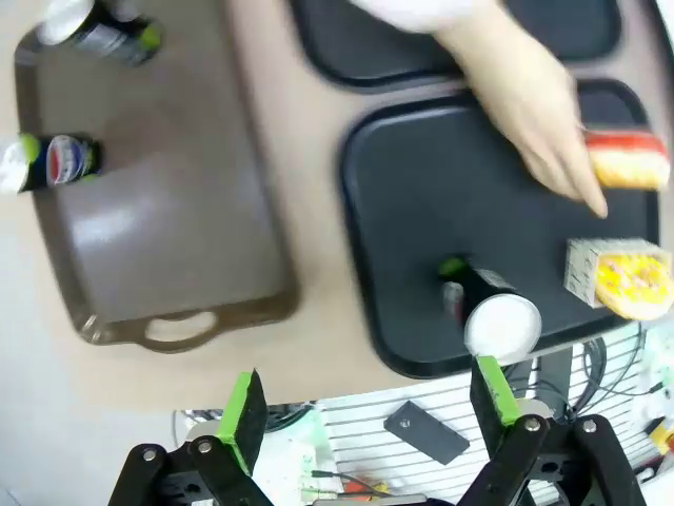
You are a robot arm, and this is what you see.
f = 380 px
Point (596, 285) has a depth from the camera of 29 cm.
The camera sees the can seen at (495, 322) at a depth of 24 cm.
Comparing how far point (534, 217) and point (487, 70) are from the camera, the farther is point (534, 217).
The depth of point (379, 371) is 38 cm.
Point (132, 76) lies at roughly 31 cm from the camera.
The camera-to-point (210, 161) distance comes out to 33 cm.
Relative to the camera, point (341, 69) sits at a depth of 31 cm.
